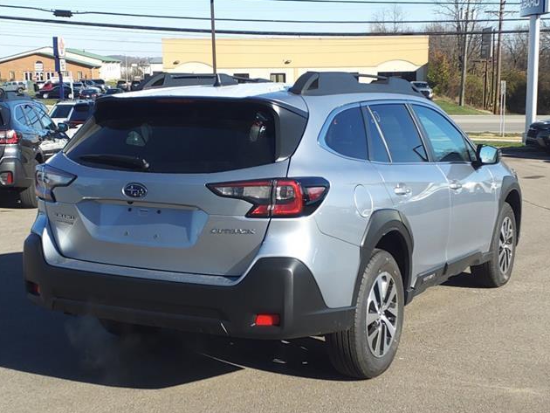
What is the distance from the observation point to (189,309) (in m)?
3.75

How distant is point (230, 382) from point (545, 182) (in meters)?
11.8

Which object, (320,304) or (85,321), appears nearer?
(320,304)

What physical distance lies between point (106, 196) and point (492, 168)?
368 cm

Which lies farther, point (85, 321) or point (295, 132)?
point (85, 321)

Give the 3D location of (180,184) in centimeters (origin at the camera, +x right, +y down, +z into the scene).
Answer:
(-52, -12, 377)

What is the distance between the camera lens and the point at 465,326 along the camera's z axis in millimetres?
5428

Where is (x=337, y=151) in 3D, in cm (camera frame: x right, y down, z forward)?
(38, -33, 415)

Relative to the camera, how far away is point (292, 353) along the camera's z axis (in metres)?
4.90

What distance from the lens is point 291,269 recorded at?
3.61 metres

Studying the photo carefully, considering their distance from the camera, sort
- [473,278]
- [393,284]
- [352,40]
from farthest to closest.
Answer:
1. [352,40]
2. [473,278]
3. [393,284]

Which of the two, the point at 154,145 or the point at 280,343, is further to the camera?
the point at 280,343

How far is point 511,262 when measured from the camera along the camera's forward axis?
22.0 ft

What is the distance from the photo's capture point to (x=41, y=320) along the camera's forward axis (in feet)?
18.7

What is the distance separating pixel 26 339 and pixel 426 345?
3019mm

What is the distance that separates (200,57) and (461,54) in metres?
25.1

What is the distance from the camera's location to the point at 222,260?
3.72m

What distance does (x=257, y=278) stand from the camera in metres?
3.62

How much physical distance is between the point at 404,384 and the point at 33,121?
912cm

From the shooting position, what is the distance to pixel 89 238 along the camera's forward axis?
159 inches

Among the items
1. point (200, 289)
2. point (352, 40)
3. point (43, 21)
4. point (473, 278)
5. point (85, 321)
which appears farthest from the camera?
point (352, 40)

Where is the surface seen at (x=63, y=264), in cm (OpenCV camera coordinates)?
(-126, 34, 410)

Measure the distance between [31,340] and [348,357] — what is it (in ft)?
8.35
